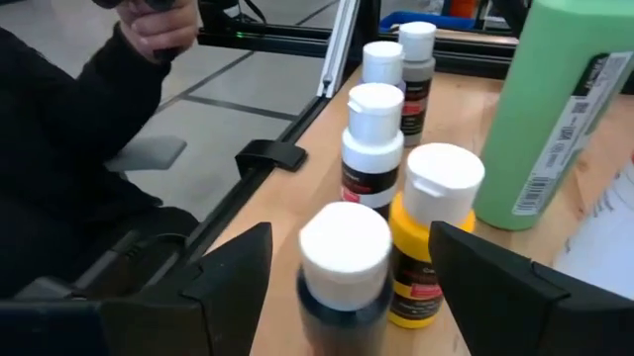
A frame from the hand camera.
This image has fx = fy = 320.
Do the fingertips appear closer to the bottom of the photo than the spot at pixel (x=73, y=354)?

no

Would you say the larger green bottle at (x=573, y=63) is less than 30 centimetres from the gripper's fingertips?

yes

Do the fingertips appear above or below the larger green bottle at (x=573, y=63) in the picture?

below

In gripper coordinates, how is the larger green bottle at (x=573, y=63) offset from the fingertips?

right 10.3 centimetres, up 5.4 centimetres, forward 5.6 centimetres

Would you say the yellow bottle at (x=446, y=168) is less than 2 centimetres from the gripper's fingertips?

no

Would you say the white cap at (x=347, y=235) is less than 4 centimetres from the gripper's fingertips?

yes

